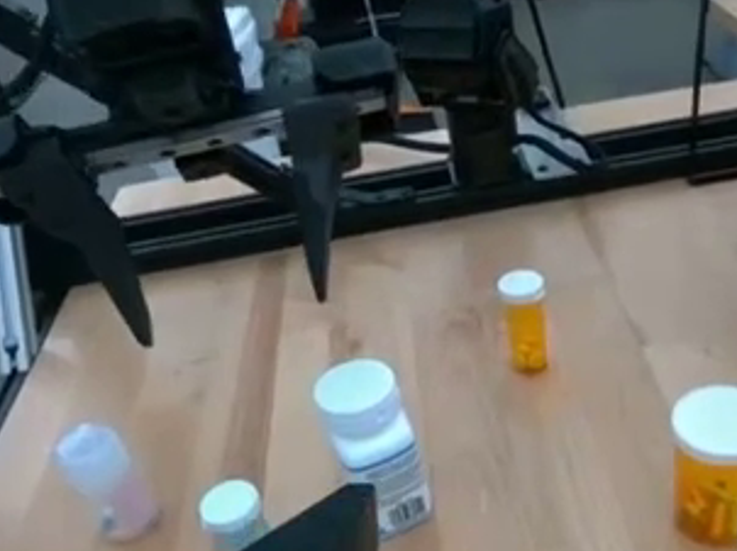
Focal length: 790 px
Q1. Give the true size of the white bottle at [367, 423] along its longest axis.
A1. roughly 90 millimeters

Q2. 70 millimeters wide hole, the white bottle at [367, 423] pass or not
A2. yes

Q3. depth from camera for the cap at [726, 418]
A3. roughly 347 millimeters

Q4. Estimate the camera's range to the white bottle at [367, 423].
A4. roughly 361 millimeters

